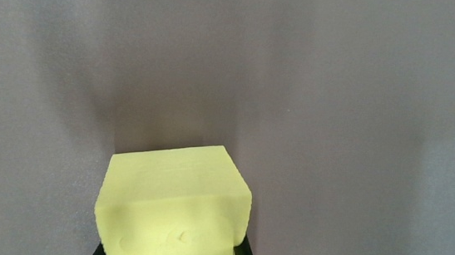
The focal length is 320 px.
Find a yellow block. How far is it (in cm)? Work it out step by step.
Pixel: (174, 207)
Edges: (102, 242), (245, 230)
Apparent size = sqrt((245 - 102)^2 + (242 - 230)^2) = 144 px
Actual size ≈ 5.7 cm
Depth = focal length * actual size / apparent size = 320 * 5.7 / 144 = 12.7 cm
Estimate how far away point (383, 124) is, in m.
0.208
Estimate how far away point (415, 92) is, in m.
0.205
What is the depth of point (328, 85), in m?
0.193
